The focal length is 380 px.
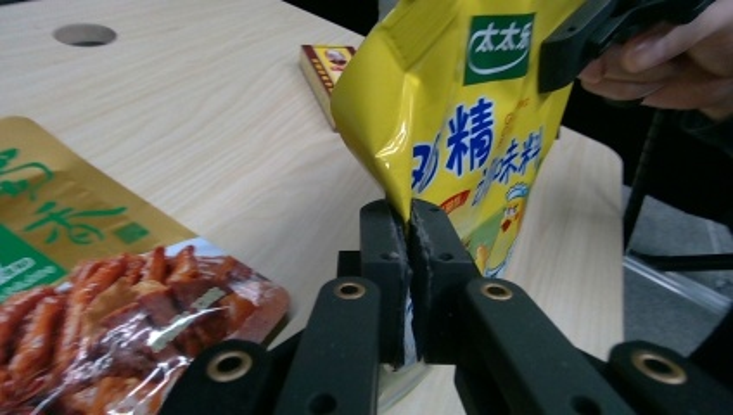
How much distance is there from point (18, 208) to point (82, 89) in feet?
0.444

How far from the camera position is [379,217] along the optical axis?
0.323ft

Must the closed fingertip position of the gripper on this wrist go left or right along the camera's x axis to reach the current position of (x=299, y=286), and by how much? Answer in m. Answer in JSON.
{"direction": "left", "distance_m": 0.049}

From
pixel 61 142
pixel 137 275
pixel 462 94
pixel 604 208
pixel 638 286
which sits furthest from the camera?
pixel 638 286

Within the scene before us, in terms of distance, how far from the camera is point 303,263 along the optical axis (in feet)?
0.754

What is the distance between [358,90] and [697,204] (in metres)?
1.525

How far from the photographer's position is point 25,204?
0.691 feet

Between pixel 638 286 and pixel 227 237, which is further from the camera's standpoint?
pixel 638 286

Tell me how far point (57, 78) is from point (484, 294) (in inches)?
14.75

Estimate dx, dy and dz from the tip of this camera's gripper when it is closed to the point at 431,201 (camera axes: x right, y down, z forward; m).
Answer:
(0.012, -0.008, 0.014)

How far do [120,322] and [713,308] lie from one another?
1.539m

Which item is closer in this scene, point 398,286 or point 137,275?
point 398,286

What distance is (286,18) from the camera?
47.6cm

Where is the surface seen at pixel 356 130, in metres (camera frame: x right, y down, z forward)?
(-0.002, -0.019, 0.094)

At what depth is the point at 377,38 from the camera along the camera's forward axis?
0.090m

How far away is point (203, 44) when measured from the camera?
15.20 inches

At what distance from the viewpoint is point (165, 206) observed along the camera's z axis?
0.237 meters

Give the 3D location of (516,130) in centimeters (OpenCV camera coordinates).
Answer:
(6.0, -3.0, 14.8)

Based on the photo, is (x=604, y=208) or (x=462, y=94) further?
(x=604, y=208)

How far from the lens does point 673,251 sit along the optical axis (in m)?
1.268

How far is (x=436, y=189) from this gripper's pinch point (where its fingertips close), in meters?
0.022

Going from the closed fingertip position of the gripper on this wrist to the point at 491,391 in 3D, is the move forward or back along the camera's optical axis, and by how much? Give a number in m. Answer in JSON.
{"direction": "back", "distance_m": 0.045}

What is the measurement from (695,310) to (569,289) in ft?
4.011

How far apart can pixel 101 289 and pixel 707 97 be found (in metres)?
0.363

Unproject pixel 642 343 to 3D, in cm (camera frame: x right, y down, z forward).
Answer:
(4.4, 2.2, 5.9)

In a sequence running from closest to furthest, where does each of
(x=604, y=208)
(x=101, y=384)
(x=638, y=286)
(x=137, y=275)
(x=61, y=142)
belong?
1. (x=101, y=384)
2. (x=137, y=275)
3. (x=61, y=142)
4. (x=604, y=208)
5. (x=638, y=286)

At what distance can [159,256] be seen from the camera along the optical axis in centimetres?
20.6
